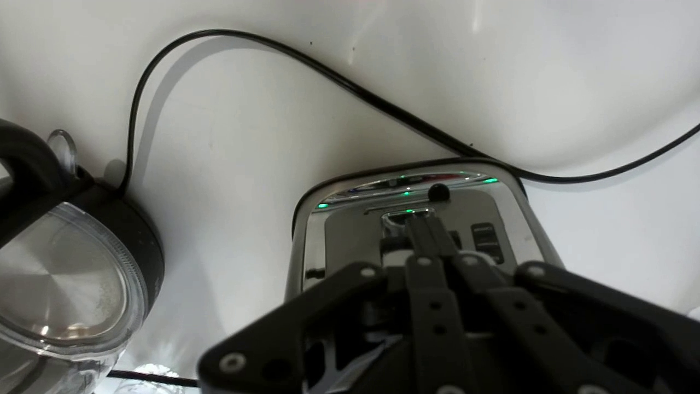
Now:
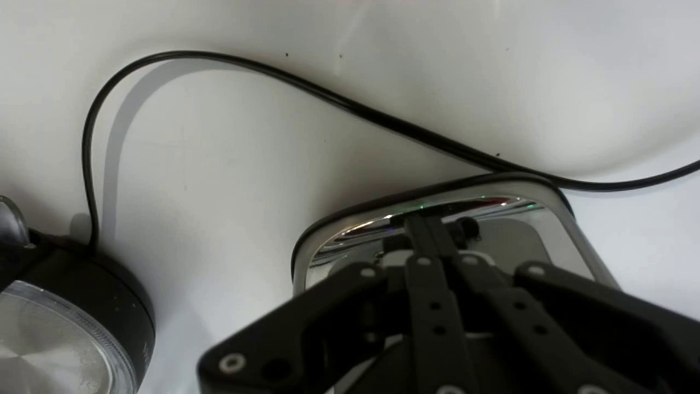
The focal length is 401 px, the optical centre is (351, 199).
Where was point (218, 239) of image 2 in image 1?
[231, 195]
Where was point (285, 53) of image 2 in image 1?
[310, 42]
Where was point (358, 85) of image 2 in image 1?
[365, 74]
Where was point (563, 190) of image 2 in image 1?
[522, 180]
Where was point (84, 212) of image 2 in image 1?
[120, 158]
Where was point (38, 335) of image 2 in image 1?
[69, 256]
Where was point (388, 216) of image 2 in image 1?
[376, 182]
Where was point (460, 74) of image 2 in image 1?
[446, 74]
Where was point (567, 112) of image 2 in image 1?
[529, 115]
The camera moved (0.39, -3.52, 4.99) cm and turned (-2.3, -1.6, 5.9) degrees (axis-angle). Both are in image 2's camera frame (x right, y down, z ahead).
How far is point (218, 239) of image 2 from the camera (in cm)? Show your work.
Same point in image 1: (231, 195)
Lens distortion: small
Corrected for the turn = (231, 195) rotated by (2.3, 1.6, -5.9) degrees = (242, 191)
Disparity in y = 191 - 239 = -48 px
Pixels from centre = 191 - 199 = -8 px
Depth = (focal length · move down - pixels from centre · move ahead) / disparity = (401 · (-3.52) - (-8) · 4.99) / (-48) = (-1411.52 - (-39.92)) / (-48) = -1371.6 / (-48) = 28.6 cm
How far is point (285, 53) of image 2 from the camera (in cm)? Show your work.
Same point in image 1: (310, 42)
Lens distortion: small
Corrected for the turn = (310, 42) rotated by (2.3, 1.6, -5.9) degrees = (304, 28)
Disparity in y = 28 - 53 = -25 px
Pixels from centre = 28 - 199 = -171 px
Depth = (focal length · move down - pixels from centre · move ahead) / disparity = (401 · (-3.52) - (-171) · 4.99) / (-25) = (-1411.52 - (-853.29)) / (-25) = -558.23 / (-25) = 22.3 cm
